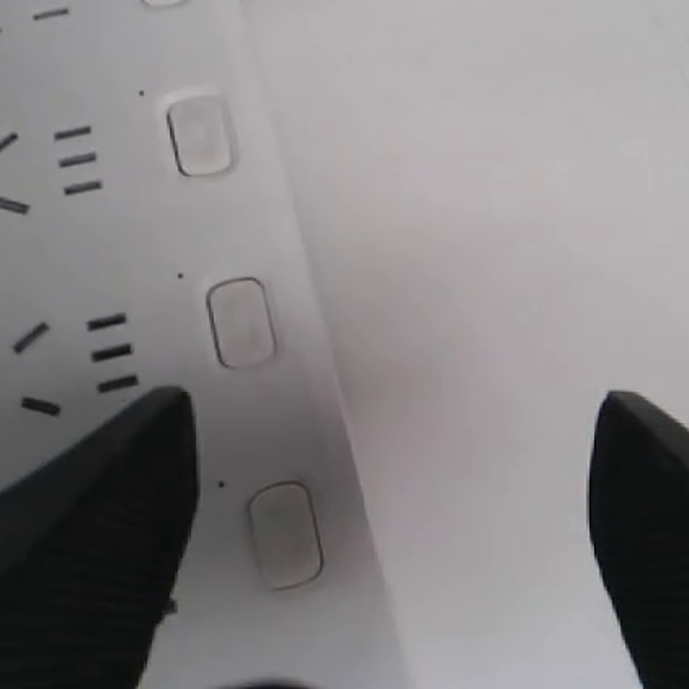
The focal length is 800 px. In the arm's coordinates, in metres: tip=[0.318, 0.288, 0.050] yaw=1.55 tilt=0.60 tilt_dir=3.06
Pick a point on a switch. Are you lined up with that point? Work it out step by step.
Switch: pixel (281, 534)
Where the gripper would land if lowered straight down: (374, 479)
Gap right in the image ≈ -0.018 m
Gap up in the image ≈ -0.009 m
Image right, in the arm's axes = (cos(yaw), sin(yaw)) = (cos(1.55), sin(1.55)) = (0.021, 1.000)
Image up, in the arm's axes = (-sin(yaw), cos(yaw)) = (-1.000, 0.021)
Move = gap right × image right + gap up × image up = -0.018 × (0.021, 1.000) + (-0.009) × (-1.000, 0.021) = (0.009, -0.018) m
New position = tip + move = (0.318, 0.288) + (0.009, -0.018) = (0.327, 0.270) m
Distance to move = √(0.009² + (-0.018)²) = 0.02012 m
Lined up (within 0.02 m)? 0.02012 ≥ 0.02, so no
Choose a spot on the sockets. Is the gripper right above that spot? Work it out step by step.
Sockets: pixel (67, 363)
Where the gripper would land if lowered straight down: (374, 479)
Gap right in the image ≈ -0.060 m
Gap up in the image ≈ 0.022 m
Image right, in the arm's axes = (cos(yaw), sin(yaw)) = (cos(1.55), sin(1.55)) = (0.021, 1.000)
Image up, in the arm's axes = (-sin(yaw), cos(yaw)) = (-1.000, 0.021)
Move = gap right × image right + gap up × image up = -0.060 × (0.021, 1.000) + 0.022 × (-1.000, 0.021) = (-0.023, -0.060) m
New position = tip + move = (0.318, 0.288) + (-0.023, -0.060) = (0.295, 0.228) m
Distance to move = √((-0.023)² + (-0.060)²) = 0.064 m
Lined up (within 0.02 m)? 0.064 ≥ 0.02, so no
